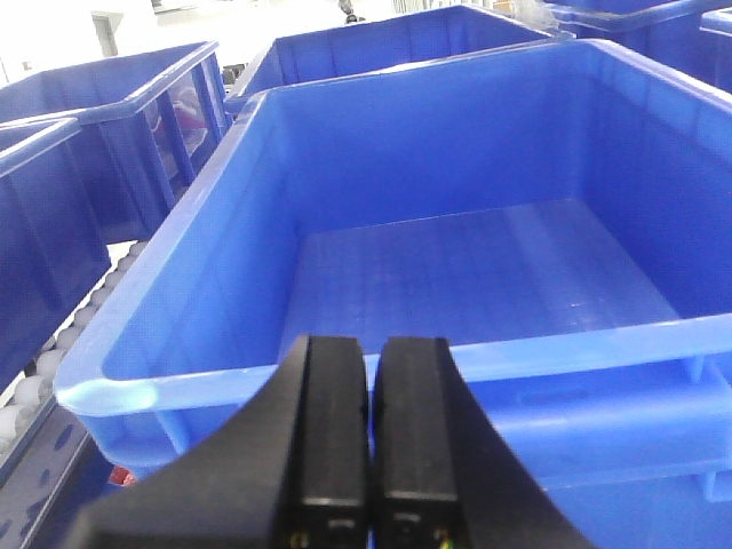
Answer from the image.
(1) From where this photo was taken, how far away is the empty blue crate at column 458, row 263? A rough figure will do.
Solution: ~0.51 m
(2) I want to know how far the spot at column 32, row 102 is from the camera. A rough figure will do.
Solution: ~0.85 m
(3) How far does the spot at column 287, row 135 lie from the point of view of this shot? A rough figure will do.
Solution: ~0.55 m
